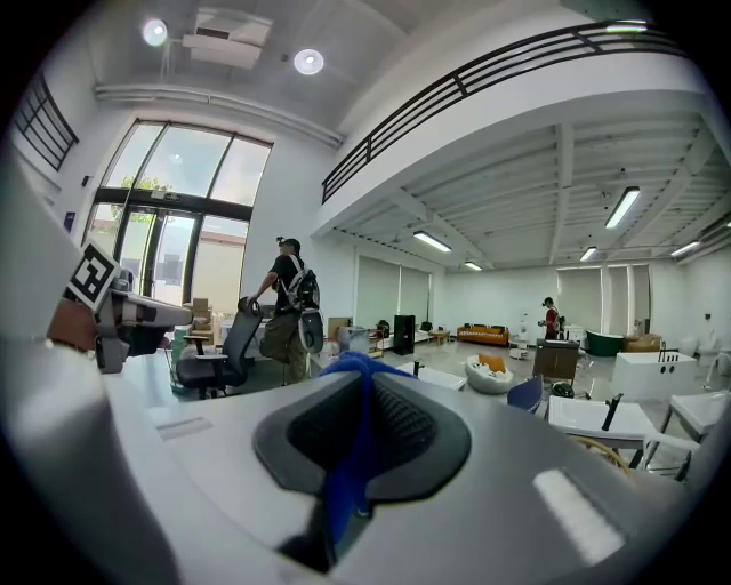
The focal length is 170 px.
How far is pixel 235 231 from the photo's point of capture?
269.5cm

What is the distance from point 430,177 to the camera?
1778mm

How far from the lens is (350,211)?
227.5 centimetres

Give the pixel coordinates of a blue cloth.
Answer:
(346, 463)

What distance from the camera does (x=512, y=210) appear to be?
82.52 inches

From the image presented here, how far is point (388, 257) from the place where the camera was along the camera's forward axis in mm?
4676

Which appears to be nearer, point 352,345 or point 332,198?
point 332,198

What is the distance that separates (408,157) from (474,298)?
16.546 feet

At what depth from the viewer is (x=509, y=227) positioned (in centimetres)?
262.5

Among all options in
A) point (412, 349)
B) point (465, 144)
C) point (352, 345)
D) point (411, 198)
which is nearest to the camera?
point (465, 144)

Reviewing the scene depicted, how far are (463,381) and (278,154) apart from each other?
4.68m

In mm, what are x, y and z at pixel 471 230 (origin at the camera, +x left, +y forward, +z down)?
(-1986, 3019, -1173)

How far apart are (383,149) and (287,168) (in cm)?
220.6

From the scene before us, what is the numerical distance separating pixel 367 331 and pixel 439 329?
3258 mm

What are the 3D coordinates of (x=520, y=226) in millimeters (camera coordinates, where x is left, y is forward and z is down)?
(-2787, 2505, -1172)

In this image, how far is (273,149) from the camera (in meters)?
2.71

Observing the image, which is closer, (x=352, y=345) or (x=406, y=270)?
(x=352, y=345)

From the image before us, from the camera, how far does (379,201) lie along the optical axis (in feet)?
7.96
